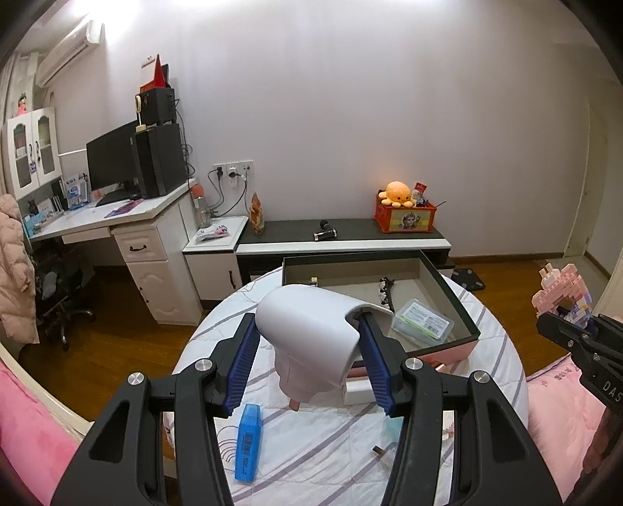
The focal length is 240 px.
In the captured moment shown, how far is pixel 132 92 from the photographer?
96.5cm

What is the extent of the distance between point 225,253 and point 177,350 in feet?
2.008

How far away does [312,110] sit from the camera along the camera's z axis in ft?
3.730

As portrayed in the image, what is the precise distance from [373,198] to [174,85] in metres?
1.427

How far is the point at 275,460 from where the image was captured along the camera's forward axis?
0.195 meters

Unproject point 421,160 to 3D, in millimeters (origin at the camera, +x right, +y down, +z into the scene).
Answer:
(718, -591, 1280)

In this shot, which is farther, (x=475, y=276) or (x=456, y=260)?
(x=456, y=260)

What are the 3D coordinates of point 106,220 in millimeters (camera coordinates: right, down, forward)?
(-976, -175, 870)

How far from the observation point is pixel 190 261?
1.194 meters

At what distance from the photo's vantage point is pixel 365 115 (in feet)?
3.773

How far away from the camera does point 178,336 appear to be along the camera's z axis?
3.925 feet

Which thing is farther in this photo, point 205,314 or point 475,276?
point 475,276

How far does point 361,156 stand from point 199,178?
97.6 cm

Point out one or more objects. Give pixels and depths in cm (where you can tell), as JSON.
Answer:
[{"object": "black hair clip", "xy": [385, 290], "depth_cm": 41.8}, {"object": "round tabletop", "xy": [311, 459], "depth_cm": 19.7}, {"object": "clear plastic case", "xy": [422, 320]}, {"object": "blue highlighter", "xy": [247, 444], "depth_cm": 20.2}]

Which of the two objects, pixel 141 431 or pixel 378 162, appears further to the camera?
pixel 378 162

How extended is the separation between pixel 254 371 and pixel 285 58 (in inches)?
54.90

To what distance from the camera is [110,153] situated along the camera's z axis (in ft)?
3.356

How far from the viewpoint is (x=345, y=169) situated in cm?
132.3
